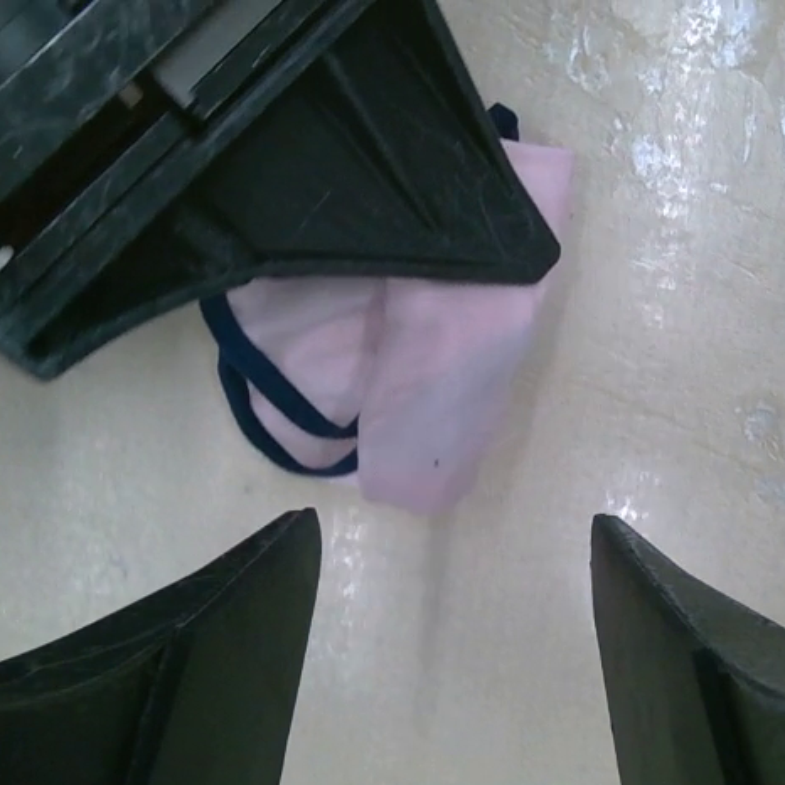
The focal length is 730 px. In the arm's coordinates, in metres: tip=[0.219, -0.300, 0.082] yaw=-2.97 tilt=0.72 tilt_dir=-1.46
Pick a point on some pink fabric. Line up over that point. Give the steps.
Pink fabric: pixel (398, 349)
Going straight down, the gripper lands at: (451, 485)
Gap right in the picture ≈ -0.013 m
Gap up in the picture ≈ 0.034 m
Picture right, in the arm's axes = (cos(yaw), sin(yaw)) = (cos(-2.97), sin(-2.97)) = (-0.985, -0.171)
Picture up, in the arm's axes = (-sin(yaw), cos(yaw)) = (0.171, -0.985)
Move = gap right × picture right + gap up × picture up = -0.013 × (-0.985, -0.171) + 0.034 × (0.171, -0.985) = (0.019, -0.031) m
Target = tip + move = (0.219, -0.300) + (0.019, -0.031) = (0.238, -0.331) m
Distance to move = √(0.019² + (-0.031)²) = 0.036 m
Already lined up (within 0.02 m)? 0.036 ≥ 0.02, so no
